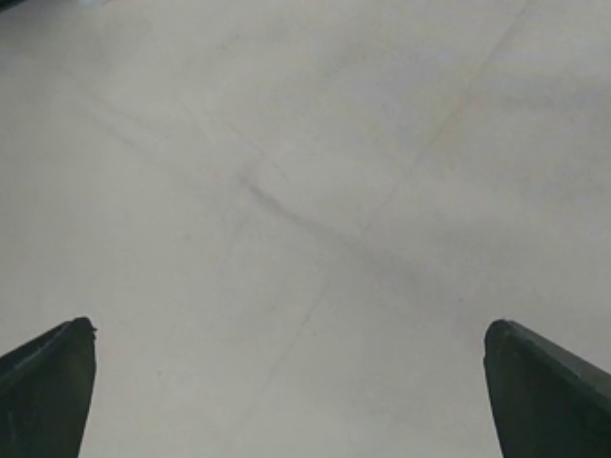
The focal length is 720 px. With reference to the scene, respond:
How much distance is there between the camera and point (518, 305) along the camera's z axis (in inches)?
10.58

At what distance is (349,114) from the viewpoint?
0.284 meters

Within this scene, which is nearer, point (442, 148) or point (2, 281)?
point (442, 148)

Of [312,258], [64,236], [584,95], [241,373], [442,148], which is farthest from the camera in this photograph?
[64,236]

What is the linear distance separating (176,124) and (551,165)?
6.25 inches

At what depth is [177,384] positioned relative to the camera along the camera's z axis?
34.2 centimetres

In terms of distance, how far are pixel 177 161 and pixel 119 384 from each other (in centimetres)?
12.0

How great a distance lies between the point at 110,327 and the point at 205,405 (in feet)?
0.205

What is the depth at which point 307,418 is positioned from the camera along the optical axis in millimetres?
315

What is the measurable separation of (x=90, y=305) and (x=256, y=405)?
0.329ft

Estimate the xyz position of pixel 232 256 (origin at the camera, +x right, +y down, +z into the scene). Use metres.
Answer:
(-0.032, 0.012, 0.317)

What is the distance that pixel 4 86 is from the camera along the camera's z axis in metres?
0.355

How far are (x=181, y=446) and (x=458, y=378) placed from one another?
5.72 inches

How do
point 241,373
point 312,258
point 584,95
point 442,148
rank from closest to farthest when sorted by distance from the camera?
point 584,95 → point 442,148 → point 312,258 → point 241,373

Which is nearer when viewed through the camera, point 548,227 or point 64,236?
point 548,227

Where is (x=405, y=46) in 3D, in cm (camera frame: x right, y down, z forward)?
(3.7, -6.8, 27.0)

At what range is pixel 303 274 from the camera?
30.4cm

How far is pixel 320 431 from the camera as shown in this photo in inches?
12.35

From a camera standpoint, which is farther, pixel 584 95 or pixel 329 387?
pixel 329 387

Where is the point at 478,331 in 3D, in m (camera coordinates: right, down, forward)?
(0.067, 0.040, 0.277)

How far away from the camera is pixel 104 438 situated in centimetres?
36.8

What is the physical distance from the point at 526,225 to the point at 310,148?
0.089m

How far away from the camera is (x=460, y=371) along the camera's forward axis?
0.927 feet
